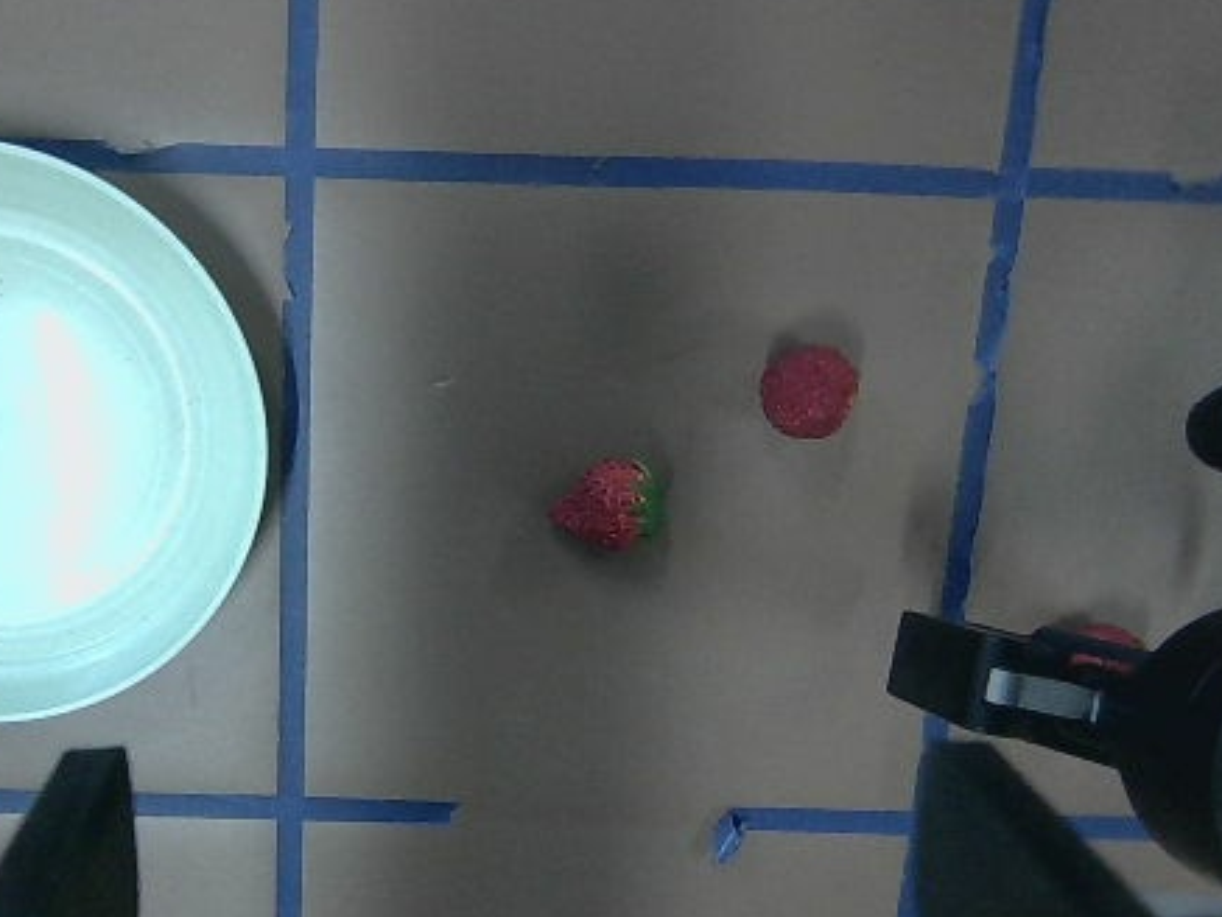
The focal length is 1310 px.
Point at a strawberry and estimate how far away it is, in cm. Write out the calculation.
Location: (613, 513)
Opposite edges: (582, 541), (650, 474)
Size in pixels = √((650 - 582)² + (541 - 474)²) = 95 px
True size ≈ 3.2 cm
Distance = focal length × true size / size in pixels = 1310 × 3.2 / 95 = 44.1 cm
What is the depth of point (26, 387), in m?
0.443
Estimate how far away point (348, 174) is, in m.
0.430
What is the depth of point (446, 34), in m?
0.419
